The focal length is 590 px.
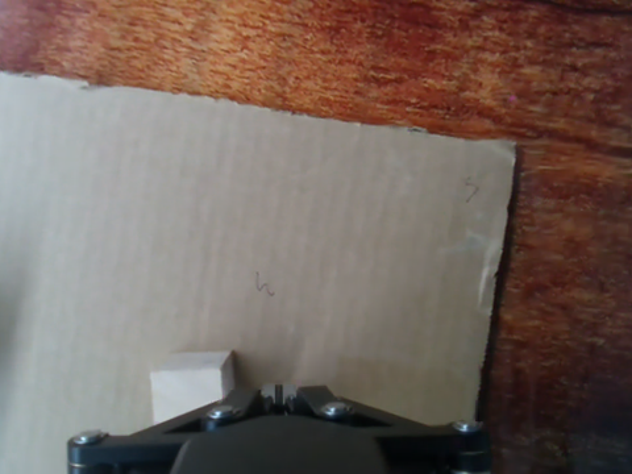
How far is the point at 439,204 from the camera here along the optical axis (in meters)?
0.269

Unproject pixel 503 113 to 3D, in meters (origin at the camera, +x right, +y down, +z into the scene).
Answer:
(0.084, -0.055, 0.271)

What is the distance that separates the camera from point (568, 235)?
0.273 meters

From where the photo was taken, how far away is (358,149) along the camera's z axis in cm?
26.9

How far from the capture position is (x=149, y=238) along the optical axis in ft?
0.894

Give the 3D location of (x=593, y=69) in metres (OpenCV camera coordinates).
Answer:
(0.122, -0.074, 0.269)

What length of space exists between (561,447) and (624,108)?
154mm

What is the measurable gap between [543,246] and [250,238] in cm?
13.2

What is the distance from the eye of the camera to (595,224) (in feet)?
0.894

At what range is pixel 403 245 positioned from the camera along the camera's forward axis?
0.886 feet

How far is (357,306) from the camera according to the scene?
0.891 feet

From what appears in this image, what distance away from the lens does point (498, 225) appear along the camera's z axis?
0.884 ft

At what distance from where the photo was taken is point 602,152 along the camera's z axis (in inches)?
10.66

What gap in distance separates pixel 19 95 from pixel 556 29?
0.246 metres

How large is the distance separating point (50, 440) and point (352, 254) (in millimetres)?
168

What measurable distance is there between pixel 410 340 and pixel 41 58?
21.6 cm

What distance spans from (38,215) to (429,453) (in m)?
0.219

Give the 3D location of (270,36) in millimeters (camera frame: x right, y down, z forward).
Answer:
(-21, -92, 271)
